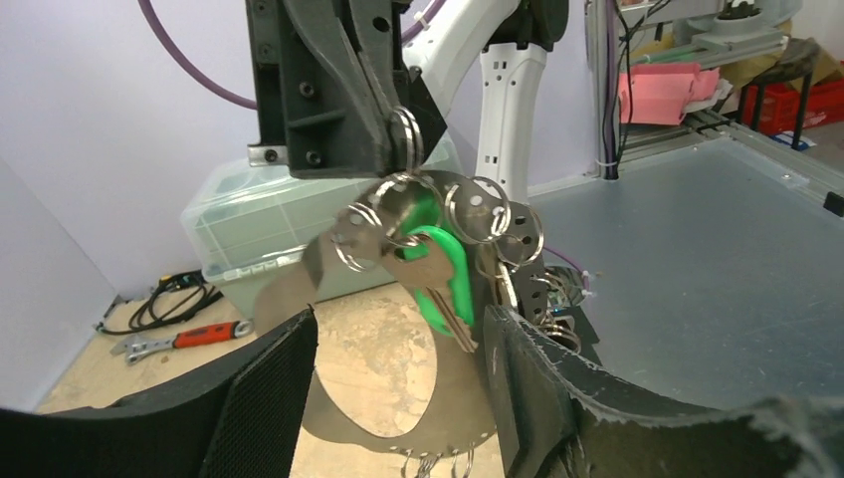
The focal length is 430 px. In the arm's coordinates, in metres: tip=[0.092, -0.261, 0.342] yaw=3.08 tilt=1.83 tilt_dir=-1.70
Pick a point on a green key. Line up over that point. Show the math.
Green key: pixel (443, 284)
Going straight down, the gripper lands at: (405, 312)
Offset right in the image ≈ 0.016 m
Offset up in the image ≈ -0.004 m
Image right, in the arm's axes = (cos(yaw), sin(yaw)) = (cos(3.08), sin(3.08)) = (-0.998, 0.062)
Image up, in the arm's axes = (-sin(yaw), cos(yaw)) = (-0.062, -0.998)
Move = offset right × image right + offset up × image up = 0.016 × (-0.998, 0.062) + (-0.004) × (-0.062, -0.998) = (-0.016, 0.005) m
Target = tip + move = (0.092, -0.261) + (-0.016, 0.005) = (0.076, -0.256) m
Length of the move = √((-0.016)² + 0.005²) = 0.017 m
Lined up to begin with (within 0.02 m)? 0.017 < 0.02, so yes
